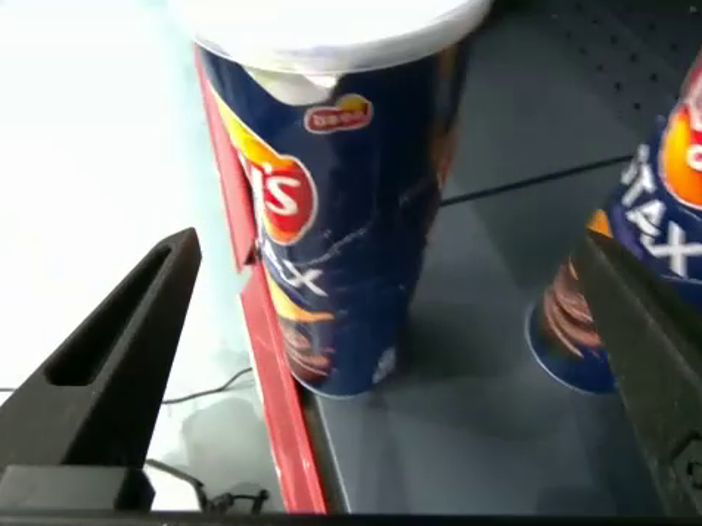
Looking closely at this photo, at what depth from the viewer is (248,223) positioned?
13.23 inches

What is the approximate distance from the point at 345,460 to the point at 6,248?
148.6cm

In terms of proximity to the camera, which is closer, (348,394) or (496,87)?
(348,394)

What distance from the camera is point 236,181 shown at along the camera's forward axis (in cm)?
35.7

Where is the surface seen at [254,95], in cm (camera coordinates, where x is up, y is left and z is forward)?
(3.3, 1.9, 9.5)

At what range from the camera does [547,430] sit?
0.245 m

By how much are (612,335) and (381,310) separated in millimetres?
84

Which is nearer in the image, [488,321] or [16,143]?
[488,321]

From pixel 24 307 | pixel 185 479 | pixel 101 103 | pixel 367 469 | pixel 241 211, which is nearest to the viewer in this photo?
pixel 367 469

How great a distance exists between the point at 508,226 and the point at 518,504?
17.1 cm

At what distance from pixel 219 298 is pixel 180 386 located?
24.5 centimetres

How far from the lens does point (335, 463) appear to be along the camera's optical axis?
241 millimetres

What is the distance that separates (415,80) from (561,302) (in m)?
0.180

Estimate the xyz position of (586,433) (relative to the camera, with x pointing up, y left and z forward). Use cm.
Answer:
(-8.6, -11.8, 24.4)

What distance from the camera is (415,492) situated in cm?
22.9

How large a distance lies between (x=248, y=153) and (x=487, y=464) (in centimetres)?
19.6

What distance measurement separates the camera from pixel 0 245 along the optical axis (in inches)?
53.48

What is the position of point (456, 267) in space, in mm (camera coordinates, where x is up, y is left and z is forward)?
(-3, -66, 307)

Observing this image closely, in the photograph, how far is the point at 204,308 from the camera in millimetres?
1281

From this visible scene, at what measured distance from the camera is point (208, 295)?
129.9 cm

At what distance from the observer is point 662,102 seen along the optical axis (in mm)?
345

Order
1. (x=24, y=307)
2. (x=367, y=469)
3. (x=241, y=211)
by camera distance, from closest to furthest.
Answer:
(x=367, y=469), (x=241, y=211), (x=24, y=307)

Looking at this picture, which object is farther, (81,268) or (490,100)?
(81,268)
